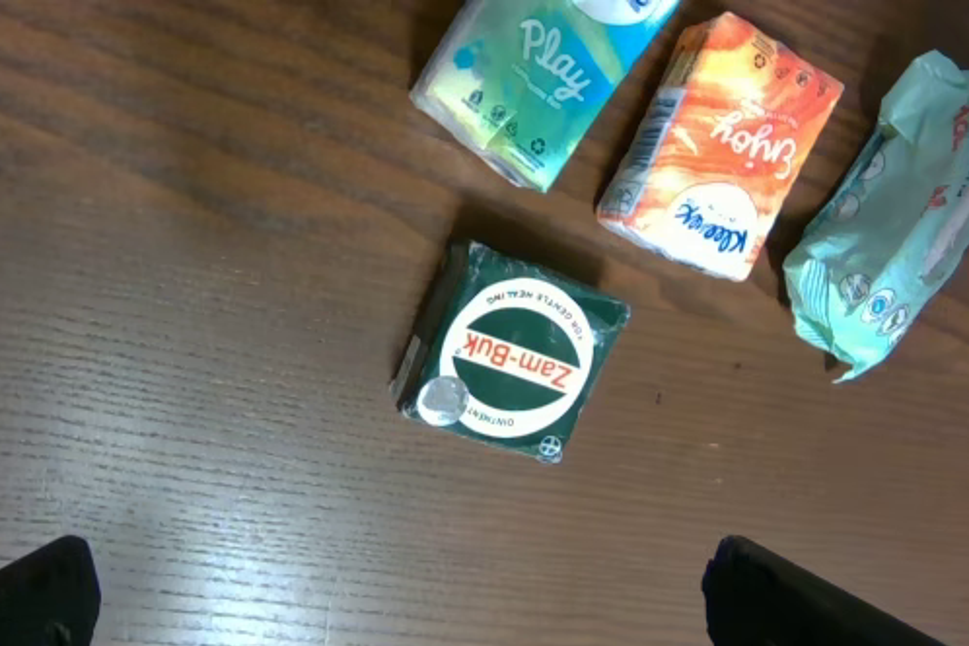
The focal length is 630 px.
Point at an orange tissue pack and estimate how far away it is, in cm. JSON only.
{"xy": [722, 146], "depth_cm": 20.4}
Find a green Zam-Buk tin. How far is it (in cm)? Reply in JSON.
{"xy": [514, 357], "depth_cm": 20.8}
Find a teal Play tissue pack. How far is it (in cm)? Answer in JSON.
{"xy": [538, 69], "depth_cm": 18.2}
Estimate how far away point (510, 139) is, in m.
0.188
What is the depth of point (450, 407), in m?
0.208
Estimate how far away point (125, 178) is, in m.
0.194
